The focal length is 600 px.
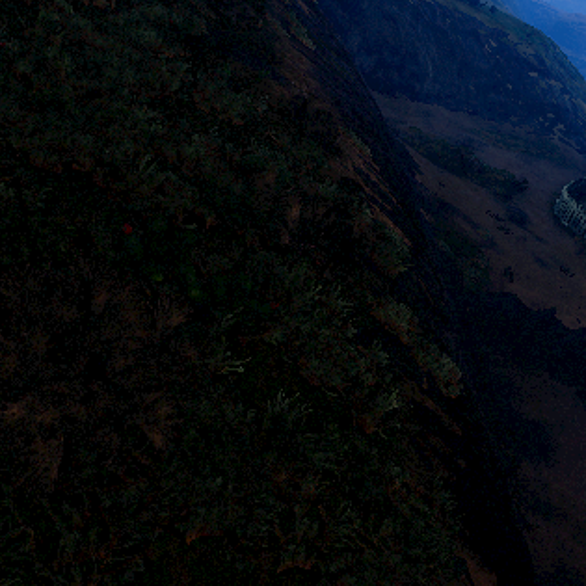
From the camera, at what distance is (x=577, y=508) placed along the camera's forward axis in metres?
12.1

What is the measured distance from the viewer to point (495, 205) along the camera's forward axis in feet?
71.3

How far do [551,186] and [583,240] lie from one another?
6.91 meters

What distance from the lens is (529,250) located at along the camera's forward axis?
19.0 m

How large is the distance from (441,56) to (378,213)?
31394 mm

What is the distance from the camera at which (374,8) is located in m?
33.0

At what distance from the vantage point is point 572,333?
16.4m

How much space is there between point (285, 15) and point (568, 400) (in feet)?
40.6

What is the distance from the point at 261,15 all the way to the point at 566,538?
41.7ft

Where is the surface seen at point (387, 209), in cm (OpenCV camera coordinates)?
(150, -130, 906)

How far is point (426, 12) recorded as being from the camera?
35945 mm

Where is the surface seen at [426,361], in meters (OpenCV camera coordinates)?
(1.44, 0.73, 6.19)

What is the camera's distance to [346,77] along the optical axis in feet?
50.9

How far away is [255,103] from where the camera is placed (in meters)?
8.77

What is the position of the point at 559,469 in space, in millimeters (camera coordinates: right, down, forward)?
(6154, 4063, 13052)

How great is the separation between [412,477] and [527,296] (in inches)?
539

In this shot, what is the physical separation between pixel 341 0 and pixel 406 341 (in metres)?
30.9

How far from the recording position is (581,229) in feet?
72.0
